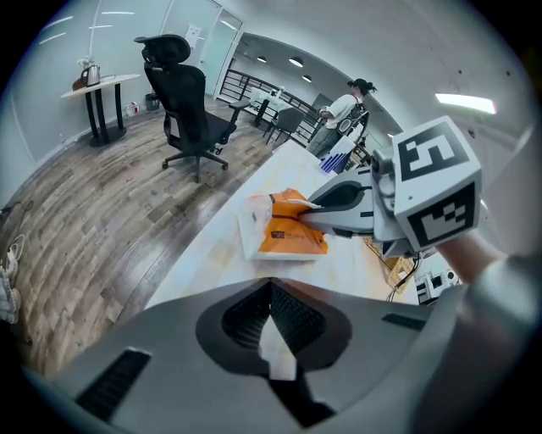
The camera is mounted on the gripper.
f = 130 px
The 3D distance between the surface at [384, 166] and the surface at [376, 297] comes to three hundred seventy-seven millimetres.
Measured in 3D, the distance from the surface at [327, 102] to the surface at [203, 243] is four thousand seven hundred seventy-one millimetres.
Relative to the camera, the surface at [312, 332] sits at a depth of fifty-seven millimetres.
